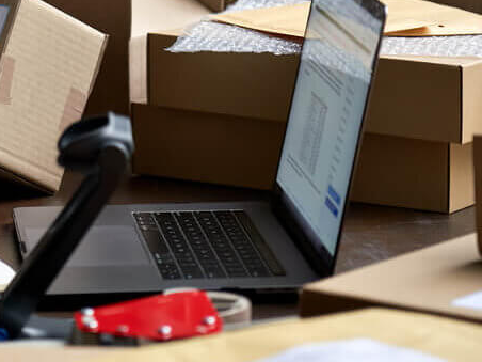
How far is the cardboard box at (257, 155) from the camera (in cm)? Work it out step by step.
Endpoints: (137, 140), (473, 180)
True size ~ 34.3 cm
Size in the image = sqrt((473 - 137)**2 + (180 - 140)**2) = 338 px
Focal length ~ 2120 px
Depth = focal length * true size / size in the image = 2120 * 34.3 / 338 = 215.1 cm
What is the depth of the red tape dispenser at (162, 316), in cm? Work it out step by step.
Endpoints: (74, 329), (251, 304)
True size ~ 13.7 cm
Size in the image = sqrt((251 - 74)**2 + (329 - 304)**2) = 179 px
Depth = focal length * true size / size in the image = 2120 * 13.7 / 179 = 162.3 cm
